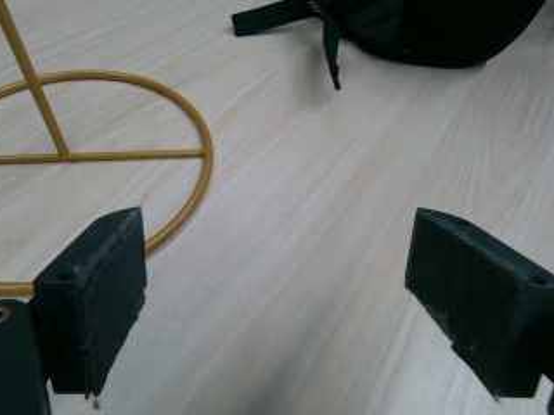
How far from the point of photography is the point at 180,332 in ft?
0.48

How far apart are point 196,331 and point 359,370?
0.06 m

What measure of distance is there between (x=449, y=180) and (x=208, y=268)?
0.14 meters

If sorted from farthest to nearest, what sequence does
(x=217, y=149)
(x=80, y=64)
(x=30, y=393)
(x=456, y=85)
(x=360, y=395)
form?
(x=456, y=85) > (x=80, y=64) > (x=217, y=149) > (x=360, y=395) > (x=30, y=393)

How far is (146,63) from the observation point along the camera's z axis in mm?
256

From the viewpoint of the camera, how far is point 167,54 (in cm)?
26.5

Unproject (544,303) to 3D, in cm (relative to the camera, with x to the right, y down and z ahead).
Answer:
(4.6, 1.7, 6.9)

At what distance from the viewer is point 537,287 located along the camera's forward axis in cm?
6.8

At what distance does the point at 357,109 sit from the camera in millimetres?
246

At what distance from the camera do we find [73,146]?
20.0cm

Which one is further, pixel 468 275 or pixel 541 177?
pixel 541 177

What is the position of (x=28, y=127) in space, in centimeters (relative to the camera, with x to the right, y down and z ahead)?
(-14.4, -4.7, 20.5)

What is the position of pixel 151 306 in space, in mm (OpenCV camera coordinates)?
(-52, 41, 150)

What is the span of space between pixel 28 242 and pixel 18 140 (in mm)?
73

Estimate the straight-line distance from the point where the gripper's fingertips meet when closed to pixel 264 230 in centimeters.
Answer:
6.7

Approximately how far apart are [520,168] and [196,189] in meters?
0.18

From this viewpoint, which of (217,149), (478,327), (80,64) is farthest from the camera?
(80,64)

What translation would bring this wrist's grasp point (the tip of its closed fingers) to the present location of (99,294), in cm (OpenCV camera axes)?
(-3.3, 0.9, -4.5)

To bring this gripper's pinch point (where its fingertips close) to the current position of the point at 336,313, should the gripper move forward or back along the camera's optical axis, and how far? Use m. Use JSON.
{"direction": "forward", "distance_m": 0.045}

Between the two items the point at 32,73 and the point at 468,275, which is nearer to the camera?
the point at 468,275

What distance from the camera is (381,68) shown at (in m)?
0.28

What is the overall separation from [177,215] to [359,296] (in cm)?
9.1

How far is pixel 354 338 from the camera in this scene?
15.3 cm

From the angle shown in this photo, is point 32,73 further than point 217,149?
No

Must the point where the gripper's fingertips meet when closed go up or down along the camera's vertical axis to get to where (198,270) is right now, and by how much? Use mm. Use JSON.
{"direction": "down", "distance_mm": 20}

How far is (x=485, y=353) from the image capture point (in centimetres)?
7.7

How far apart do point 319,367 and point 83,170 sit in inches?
5.88
